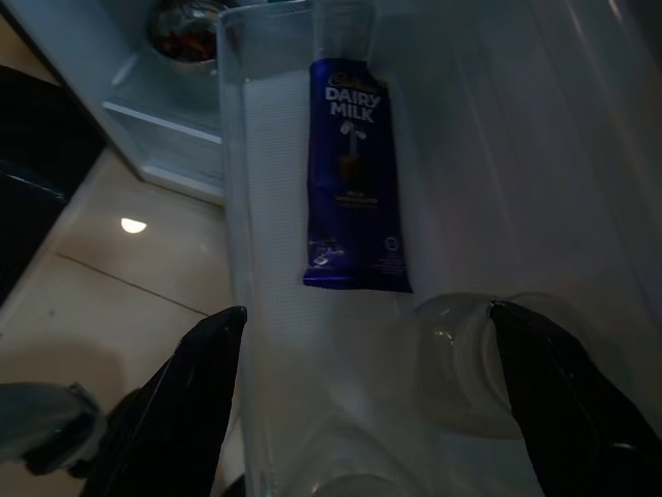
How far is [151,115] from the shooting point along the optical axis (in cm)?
71.2

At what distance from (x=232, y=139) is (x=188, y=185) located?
67.8 centimetres

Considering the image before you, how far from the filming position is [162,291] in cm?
89.5

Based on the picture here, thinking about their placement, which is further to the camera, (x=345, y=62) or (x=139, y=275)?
(x=139, y=275)

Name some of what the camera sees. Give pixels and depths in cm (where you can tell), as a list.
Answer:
- bar (354, 216): 25.0 cm
- clear glass (485, 357)

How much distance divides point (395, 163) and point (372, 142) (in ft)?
0.066

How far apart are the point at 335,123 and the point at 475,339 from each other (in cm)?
18.6

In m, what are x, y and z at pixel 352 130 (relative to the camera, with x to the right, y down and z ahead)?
(0.013, -0.071, 0.267)

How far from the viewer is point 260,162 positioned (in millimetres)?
284

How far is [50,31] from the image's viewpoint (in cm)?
55.9

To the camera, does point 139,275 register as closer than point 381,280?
No

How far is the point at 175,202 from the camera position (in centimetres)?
96.8

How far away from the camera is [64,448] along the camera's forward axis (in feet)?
1.948

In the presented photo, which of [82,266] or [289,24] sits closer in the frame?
[289,24]

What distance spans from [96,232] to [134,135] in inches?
10.85

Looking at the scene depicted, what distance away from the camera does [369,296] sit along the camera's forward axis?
247 mm

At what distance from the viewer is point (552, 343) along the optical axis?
8.5cm

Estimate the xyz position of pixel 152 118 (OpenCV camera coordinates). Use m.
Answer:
(-0.306, -0.211, 0.712)
